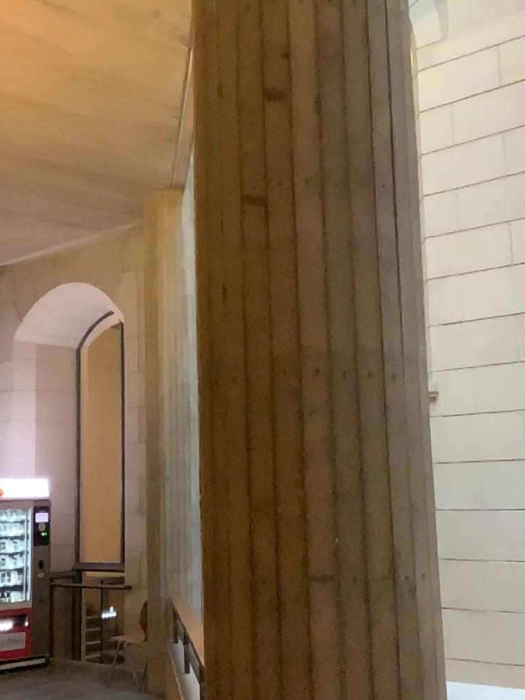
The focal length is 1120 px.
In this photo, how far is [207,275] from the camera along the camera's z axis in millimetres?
2541

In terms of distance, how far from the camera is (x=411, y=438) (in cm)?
248

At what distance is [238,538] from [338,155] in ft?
2.83

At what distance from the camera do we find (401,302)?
2.49 meters

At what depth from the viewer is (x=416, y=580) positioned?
242cm

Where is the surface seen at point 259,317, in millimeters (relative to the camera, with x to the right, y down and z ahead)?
(-6, -71, 2448)

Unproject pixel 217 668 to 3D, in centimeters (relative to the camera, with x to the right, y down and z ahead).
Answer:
(-10, 69, 243)

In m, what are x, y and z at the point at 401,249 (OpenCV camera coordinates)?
(0.31, -0.23, 2.51)

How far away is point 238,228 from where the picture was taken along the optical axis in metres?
2.51

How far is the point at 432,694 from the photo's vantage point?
95.3 inches

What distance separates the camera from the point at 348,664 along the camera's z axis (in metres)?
2.32

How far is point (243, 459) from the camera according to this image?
2428 mm

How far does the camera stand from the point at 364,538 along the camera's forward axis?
2.35m
